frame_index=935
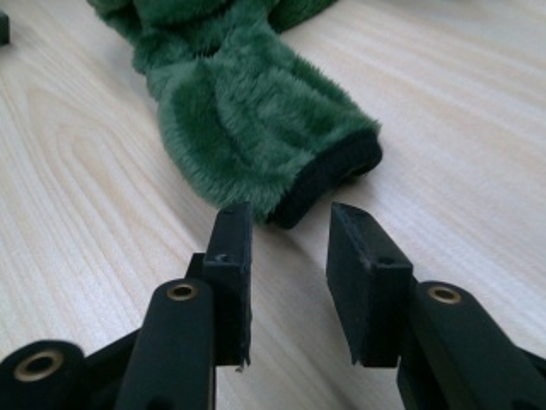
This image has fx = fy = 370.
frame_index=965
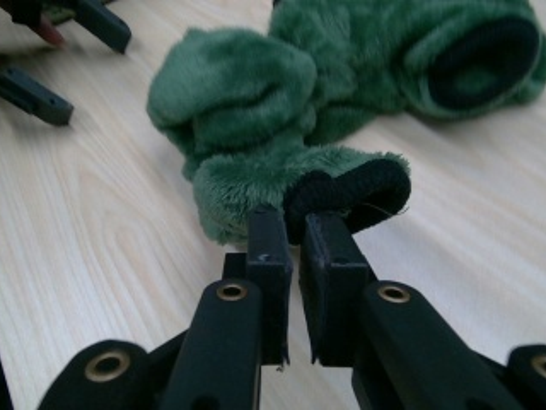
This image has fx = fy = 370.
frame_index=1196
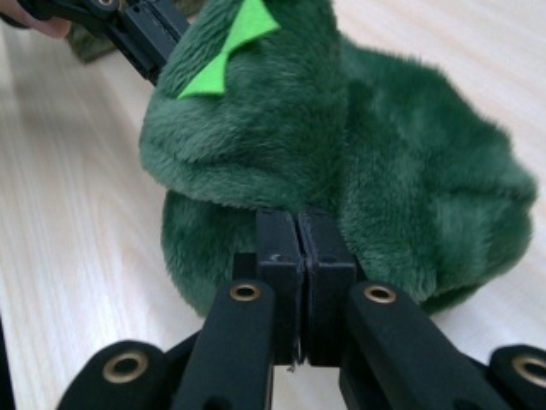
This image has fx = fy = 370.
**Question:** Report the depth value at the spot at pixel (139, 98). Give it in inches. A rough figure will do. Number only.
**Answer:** 10

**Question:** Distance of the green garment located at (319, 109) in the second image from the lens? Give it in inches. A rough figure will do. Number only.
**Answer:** 8

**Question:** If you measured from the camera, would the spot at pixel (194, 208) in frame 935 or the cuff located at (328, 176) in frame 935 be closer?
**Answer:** cuff located at (328, 176) in frame 935

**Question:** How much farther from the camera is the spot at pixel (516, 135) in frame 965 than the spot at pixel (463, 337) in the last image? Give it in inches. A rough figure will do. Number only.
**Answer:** 2

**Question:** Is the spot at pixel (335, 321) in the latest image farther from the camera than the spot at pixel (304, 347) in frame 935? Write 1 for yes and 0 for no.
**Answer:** 0

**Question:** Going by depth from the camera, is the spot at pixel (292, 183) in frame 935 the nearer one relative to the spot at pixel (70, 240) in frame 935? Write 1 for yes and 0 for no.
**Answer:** 1

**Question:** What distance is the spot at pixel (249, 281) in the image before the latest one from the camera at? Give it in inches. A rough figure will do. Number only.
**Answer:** 3

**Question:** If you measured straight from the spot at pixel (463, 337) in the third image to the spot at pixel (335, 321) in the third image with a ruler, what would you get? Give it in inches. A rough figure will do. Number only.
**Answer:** 4

